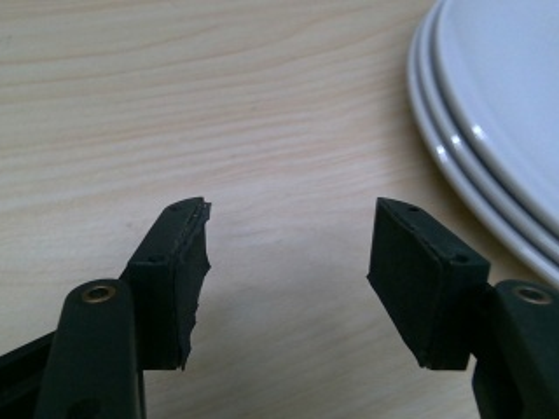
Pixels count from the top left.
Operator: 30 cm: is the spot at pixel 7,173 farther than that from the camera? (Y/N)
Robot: N
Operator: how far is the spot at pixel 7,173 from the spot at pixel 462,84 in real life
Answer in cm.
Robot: About 16.9 cm, straight-line.
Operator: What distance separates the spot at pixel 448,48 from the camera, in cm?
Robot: About 15.3 cm from the camera.
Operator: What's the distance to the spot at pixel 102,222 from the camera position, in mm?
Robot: It's 128 mm away.
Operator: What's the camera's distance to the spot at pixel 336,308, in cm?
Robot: I'd estimate 12.2 cm.
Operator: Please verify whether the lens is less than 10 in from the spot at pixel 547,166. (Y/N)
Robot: Y
